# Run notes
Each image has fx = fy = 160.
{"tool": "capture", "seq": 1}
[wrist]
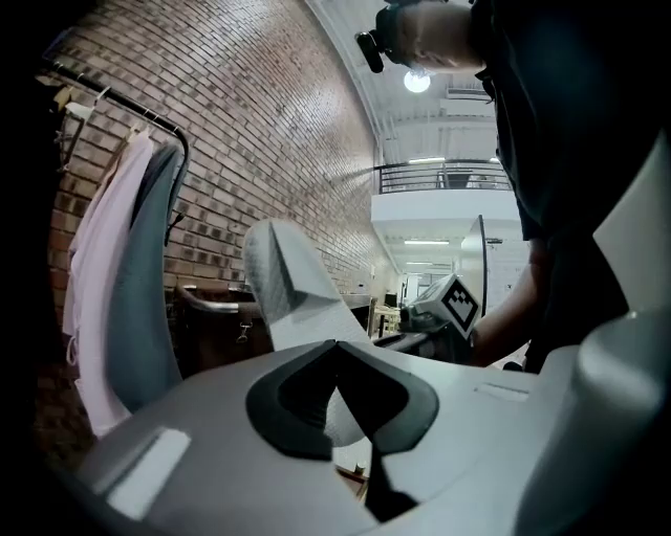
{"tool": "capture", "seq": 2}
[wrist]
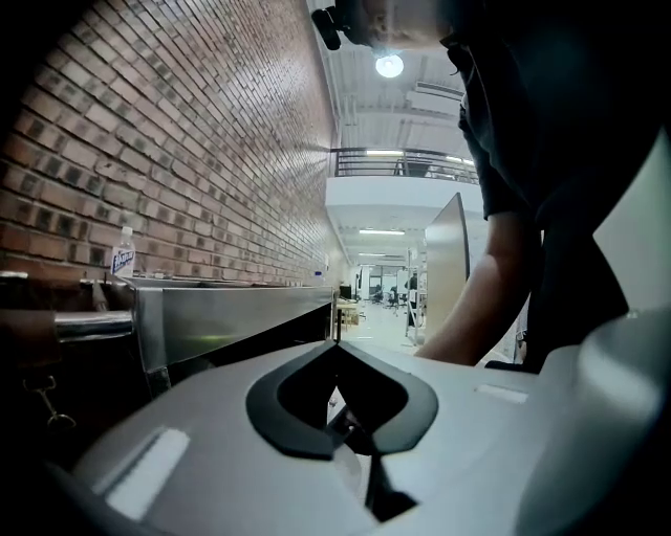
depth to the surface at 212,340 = 0.15 m.
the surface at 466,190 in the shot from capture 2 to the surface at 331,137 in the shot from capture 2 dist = 3.11 m.
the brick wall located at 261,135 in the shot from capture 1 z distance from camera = 0.77 m.
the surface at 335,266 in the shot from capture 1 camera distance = 1.76 m.
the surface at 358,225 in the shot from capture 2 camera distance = 3.80 m.
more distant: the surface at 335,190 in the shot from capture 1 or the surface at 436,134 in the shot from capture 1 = The surface at 436,134 in the shot from capture 1.
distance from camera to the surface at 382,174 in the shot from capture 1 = 3.37 m.
